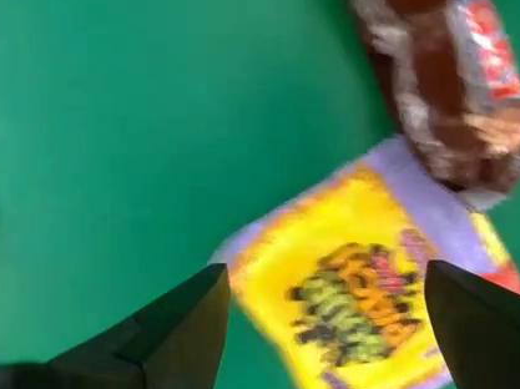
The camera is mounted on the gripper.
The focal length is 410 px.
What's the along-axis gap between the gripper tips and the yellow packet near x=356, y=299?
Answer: about 12 millimetres
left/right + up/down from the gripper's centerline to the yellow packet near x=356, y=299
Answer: 11 millimetres right, 12 millimetres down
